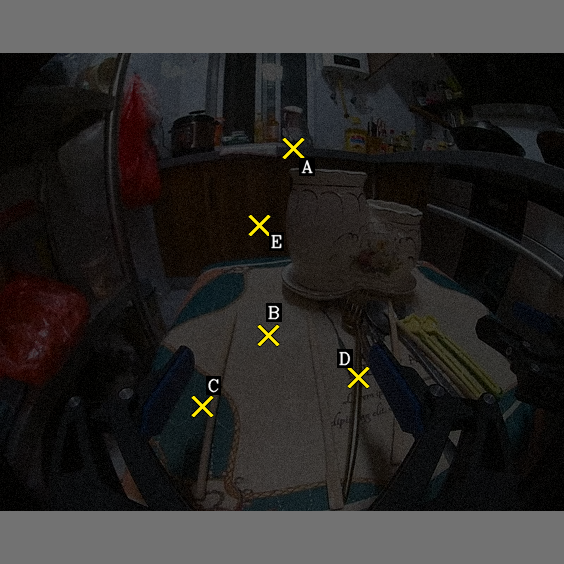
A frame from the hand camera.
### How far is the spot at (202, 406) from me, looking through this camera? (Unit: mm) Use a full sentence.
The distance from the camera to the spot at (202, 406) is 134mm.

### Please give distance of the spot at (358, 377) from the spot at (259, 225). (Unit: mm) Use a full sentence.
A straight line from the spot at (358, 377) to the spot at (259, 225) would be 1020mm long.

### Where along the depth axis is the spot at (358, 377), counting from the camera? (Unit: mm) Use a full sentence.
The depth of the spot at (358, 377) is 160mm.

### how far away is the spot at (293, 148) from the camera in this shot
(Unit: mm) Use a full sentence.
Looking through the camera, the spot at (293, 148) is about 874mm away.

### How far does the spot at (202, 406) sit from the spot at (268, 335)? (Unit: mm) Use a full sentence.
The distance separating the spot at (268, 335) and the spot at (202, 406) is roughly 96mm.

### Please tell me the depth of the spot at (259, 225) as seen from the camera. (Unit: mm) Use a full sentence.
Looking through the camera, the spot at (259, 225) is about 1085mm away.

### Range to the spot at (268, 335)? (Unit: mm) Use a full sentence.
The estimated depth of the spot at (268, 335) from the camera is 208mm.

